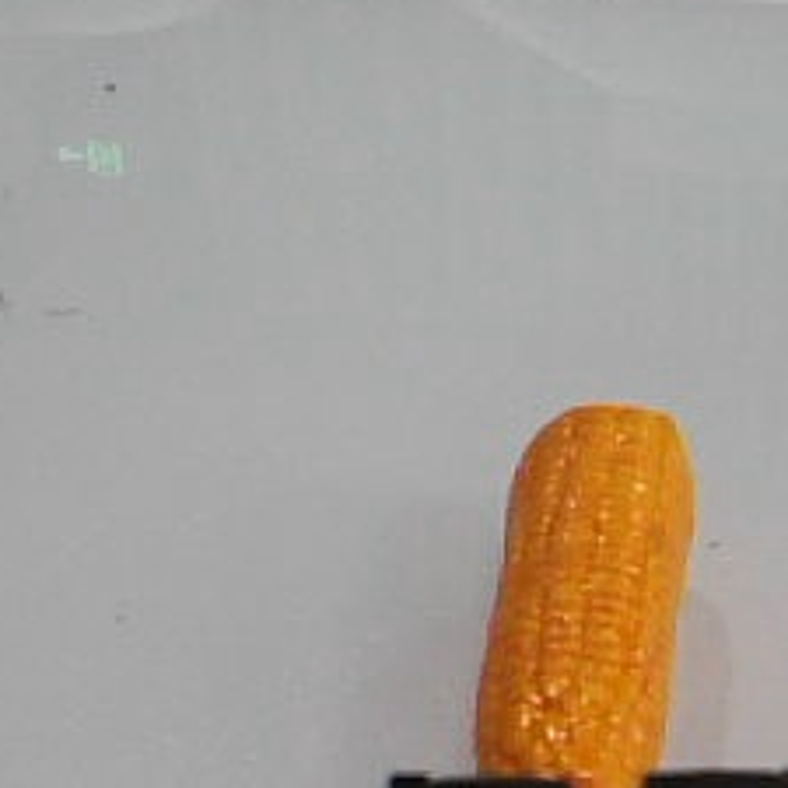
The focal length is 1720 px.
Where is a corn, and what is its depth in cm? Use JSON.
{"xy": [579, 653], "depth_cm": 34.7}
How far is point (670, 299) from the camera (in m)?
0.570
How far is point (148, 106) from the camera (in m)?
0.722
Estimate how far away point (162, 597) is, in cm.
42.3
